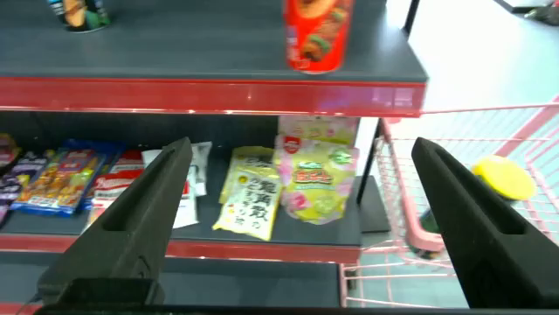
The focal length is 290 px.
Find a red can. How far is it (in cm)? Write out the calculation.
Position in the image: (316, 33)
Edge pixels: (286, 36), (346, 36)
Size in the image = 346 − 286 = 60 px
True size ≈ 6.4 cm
Depth = focal length × true size / size in the image = 290 × 6.4 / 60 = 30.9 cm
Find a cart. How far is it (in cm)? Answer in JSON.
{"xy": [411, 215], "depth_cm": 43.2}
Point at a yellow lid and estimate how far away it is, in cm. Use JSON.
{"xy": [504, 178], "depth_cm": 36.6}
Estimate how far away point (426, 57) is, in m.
2.381
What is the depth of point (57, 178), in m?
0.736
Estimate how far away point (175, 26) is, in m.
0.451
